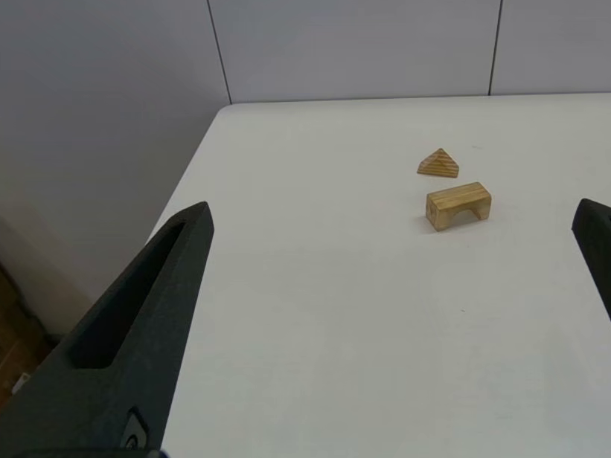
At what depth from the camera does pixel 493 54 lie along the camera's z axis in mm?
668

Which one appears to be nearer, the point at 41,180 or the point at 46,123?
the point at 46,123

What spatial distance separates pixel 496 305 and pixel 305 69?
0.471m

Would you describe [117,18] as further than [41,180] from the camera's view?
No

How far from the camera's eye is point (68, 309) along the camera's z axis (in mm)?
1226

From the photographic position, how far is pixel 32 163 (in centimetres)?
92.2

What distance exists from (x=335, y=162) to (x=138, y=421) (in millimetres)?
538

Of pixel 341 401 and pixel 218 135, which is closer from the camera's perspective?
pixel 341 401

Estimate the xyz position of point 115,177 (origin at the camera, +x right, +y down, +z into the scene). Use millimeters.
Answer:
(-335, -93, 908)

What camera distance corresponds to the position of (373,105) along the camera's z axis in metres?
0.712

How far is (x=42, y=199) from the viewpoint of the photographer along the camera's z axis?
3.217 feet

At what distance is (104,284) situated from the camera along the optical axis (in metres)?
1.128

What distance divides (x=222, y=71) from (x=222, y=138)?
5.18 inches

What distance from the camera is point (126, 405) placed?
0.248 ft

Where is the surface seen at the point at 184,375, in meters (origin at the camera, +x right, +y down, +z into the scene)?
(-0.093, 0.114, 0.385)

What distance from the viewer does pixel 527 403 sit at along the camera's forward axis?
326 millimetres

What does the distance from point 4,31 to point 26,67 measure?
54mm

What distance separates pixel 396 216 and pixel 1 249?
962mm

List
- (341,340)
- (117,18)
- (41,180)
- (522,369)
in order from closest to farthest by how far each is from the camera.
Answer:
1. (522,369)
2. (341,340)
3. (117,18)
4. (41,180)

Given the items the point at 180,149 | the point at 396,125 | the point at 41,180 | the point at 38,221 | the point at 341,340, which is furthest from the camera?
the point at 38,221

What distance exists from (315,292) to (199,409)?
13.7cm

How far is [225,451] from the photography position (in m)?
0.332

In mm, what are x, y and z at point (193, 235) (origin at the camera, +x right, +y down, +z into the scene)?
(-25, 1, 113)
